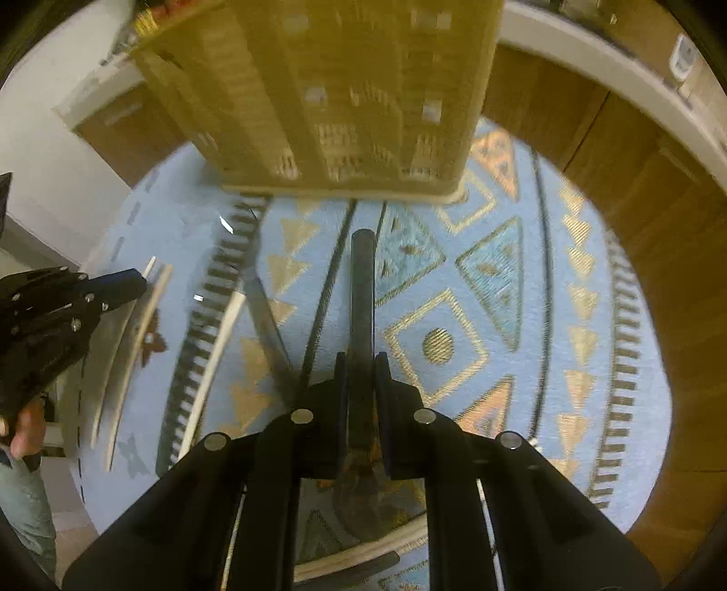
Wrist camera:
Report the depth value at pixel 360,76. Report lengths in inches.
Maybe 3.2 inches.

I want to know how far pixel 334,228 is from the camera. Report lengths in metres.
About 0.172 metres from the camera.

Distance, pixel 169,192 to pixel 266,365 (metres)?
Somewhere around 0.201 metres.

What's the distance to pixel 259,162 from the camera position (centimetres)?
14.3 centimetres or so.

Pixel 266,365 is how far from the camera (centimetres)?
14.9 centimetres, roughly.

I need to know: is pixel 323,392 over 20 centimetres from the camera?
no

